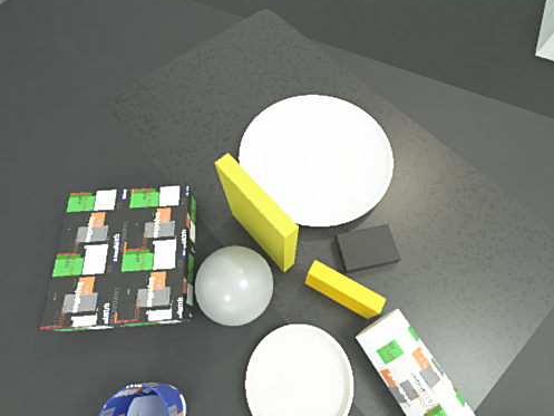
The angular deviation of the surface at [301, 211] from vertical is 68 degrees.
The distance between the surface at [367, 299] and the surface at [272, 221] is 0.108 m.
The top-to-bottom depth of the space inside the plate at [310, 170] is 0.014 m.
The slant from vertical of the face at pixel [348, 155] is 90 degrees.
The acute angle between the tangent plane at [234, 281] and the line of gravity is 80 degrees.
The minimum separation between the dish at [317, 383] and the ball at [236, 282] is 0.020 m.
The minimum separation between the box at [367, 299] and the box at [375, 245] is 0.014 m.
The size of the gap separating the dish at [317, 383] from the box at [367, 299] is 0.031 m.
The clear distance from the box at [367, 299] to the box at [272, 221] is 0.018 m.
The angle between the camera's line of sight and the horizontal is 66 degrees.
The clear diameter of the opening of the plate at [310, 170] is 0.162 m.
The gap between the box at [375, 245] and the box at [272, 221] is 0.046 m.
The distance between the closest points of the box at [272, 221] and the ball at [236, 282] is 0.011 m.
